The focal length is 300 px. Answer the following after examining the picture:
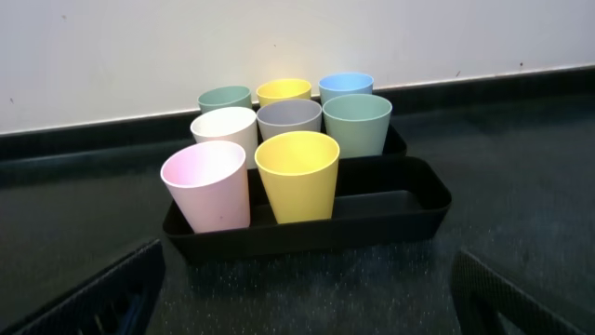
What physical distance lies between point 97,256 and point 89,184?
0.537ft

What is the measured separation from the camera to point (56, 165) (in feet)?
1.613

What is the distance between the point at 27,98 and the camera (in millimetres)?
478

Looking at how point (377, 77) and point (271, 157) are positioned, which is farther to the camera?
point (377, 77)

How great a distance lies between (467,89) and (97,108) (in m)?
0.597

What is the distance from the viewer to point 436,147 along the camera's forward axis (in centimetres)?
41.4

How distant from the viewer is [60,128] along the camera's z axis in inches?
19.48

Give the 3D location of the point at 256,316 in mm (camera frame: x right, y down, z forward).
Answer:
(-28, 118, 239)

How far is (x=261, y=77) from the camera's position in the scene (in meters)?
0.472

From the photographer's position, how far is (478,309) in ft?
0.272

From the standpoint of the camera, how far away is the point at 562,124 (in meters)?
0.426

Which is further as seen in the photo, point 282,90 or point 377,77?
point 377,77

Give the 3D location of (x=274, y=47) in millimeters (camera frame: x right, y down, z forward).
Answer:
(-24, -179, 449)

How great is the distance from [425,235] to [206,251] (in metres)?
0.201

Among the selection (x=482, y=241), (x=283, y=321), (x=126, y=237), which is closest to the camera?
(x=283, y=321)

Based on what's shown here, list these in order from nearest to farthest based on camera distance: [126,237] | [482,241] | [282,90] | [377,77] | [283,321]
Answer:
[283,321] < [482,241] < [126,237] < [282,90] < [377,77]

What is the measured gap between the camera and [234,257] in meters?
0.287

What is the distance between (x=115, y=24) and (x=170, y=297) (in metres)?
0.386

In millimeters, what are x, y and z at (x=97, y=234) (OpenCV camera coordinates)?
(-221, 76, 342)

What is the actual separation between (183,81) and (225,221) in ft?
0.956

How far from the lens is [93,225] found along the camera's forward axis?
1.171 feet

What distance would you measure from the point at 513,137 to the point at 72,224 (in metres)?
0.585
